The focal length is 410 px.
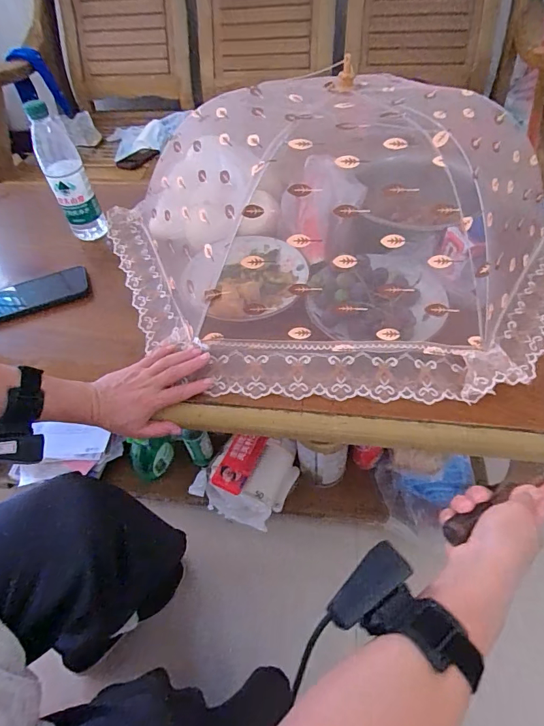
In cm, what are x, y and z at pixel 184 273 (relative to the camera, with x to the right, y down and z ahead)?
(-13.1, -13.3, 60.5)

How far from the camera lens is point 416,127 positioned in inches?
20.15

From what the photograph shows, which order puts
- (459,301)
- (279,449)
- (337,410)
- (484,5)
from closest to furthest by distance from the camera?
(337,410) < (459,301) < (279,449) < (484,5)

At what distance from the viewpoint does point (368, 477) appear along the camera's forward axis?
2.801 ft

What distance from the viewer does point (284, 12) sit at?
1.410 m

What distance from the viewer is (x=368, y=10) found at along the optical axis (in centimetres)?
139.6

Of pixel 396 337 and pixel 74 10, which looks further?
pixel 74 10

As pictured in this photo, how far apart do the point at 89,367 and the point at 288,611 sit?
0.636 m

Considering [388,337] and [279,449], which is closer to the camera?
[388,337]

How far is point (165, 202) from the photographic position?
27.64 inches

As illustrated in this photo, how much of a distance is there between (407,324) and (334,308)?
4.07 inches

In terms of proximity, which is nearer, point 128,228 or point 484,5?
point 128,228

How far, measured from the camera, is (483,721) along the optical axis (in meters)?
0.757

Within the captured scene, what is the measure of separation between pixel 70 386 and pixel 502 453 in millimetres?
527

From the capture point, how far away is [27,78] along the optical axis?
1427 millimetres

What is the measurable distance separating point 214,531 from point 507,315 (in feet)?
2.448

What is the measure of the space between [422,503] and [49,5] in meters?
2.057

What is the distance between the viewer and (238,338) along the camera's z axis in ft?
1.769

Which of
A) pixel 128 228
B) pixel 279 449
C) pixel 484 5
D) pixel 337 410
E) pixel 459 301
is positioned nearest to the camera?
pixel 337 410

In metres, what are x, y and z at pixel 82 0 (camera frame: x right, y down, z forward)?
(-0.677, -1.296, 1.424)

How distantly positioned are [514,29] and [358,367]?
5.163ft

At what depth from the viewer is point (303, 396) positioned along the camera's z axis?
0.517 m

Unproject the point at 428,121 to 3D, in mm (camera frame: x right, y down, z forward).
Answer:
(197, -304, 503)
